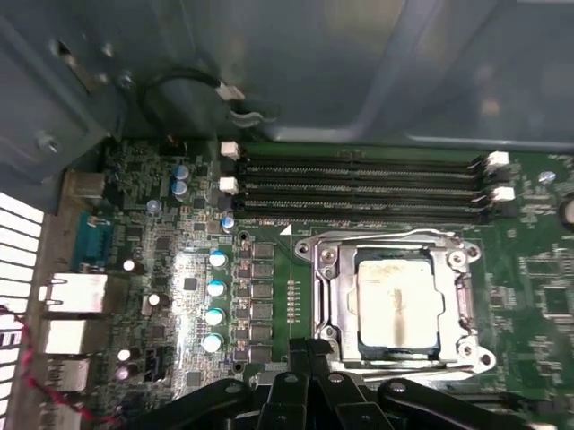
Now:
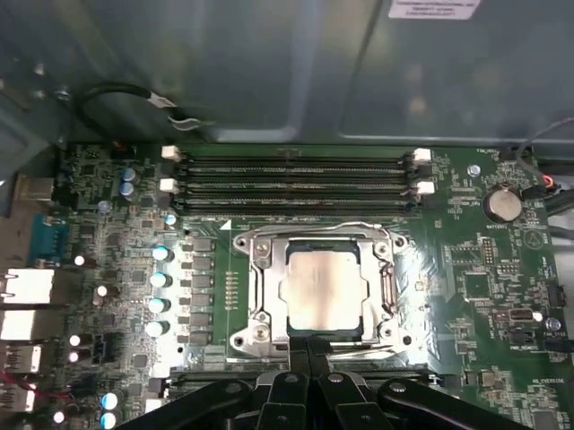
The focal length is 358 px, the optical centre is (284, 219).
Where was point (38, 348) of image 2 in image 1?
[84, 362]
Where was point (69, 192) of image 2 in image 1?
[116, 189]
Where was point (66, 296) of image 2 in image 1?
[112, 304]
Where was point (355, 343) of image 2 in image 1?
[432, 362]
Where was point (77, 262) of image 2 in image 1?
[126, 267]
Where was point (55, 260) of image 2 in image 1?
[99, 264]
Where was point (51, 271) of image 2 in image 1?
[104, 277]
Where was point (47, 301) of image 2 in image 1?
[99, 310]
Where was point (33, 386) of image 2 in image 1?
[79, 406]
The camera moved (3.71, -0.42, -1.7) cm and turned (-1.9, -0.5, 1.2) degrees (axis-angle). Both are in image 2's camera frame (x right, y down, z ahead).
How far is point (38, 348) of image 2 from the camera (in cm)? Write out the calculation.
Same point in image 1: (84, 362)
Lens distortion: small
Without the rotation = (84, 362) rotated by (1.9, 0.5, -1.2) degrees = (93, 352)
Disparity in x = 93 - 38 = 55 px
Pixels from centre = 93 - 284 = -191 px
Depth = (focal length * move right - pixels from centre * move ahead) / disparity = (358 * 3.71 - (-191) * (-1.7)) / 55 = (1328.18 - 324.7) / 55 = 1003.48 / 55 = 18.2 cm
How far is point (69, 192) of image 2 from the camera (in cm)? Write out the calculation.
Same point in image 1: (116, 189)
Lens distortion: small
Without the rotation = (116, 189) rotated by (1.9, 0.5, -1.2) degrees = (119, 181)
Disparity in x = 119 - 69 = 50 px
Pixels from centre = 119 - 284 = -165 px
Depth = (focal length * move right - pixels from centre * move ahead) / disparity = (358 * 3.71 - (-165) * (-1.7)) / 50 = (1328.18 - 280.5) / 50 = 1047.68 / 50 = 21.0 cm
